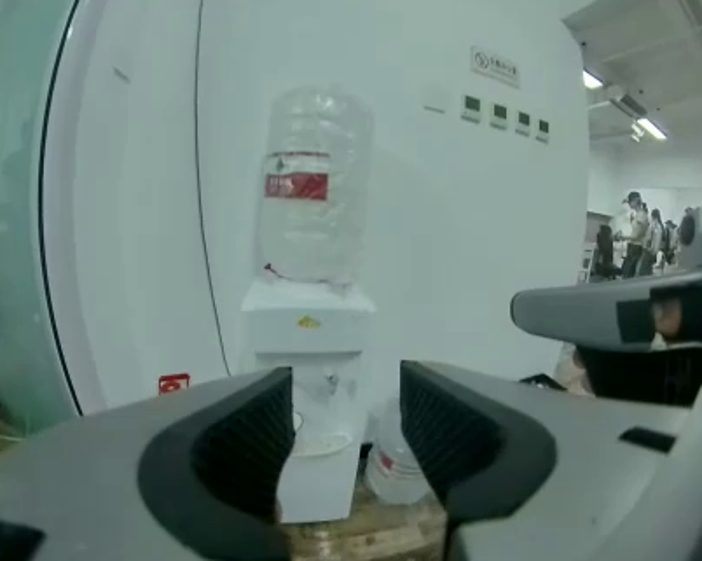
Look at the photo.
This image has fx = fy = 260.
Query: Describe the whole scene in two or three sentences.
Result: A white water dispenser with a large clear bottle on top stands against a white wall, with another clear bottle on the floor beside it. The dark-padded jaws of a gripper fill the lower part of the view. On the right, several people are visible in a bright room in the background.
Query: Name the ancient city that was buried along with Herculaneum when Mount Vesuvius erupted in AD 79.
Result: Pompeii
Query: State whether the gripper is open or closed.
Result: The gripper is open, with a clear gap between its jaws.
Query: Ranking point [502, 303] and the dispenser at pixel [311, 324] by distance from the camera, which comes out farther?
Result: point [502, 303]
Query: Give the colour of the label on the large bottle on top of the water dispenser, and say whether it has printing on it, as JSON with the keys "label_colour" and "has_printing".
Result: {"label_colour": "red and white", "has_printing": true}
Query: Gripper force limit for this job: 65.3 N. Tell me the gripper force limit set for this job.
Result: 65.3 N
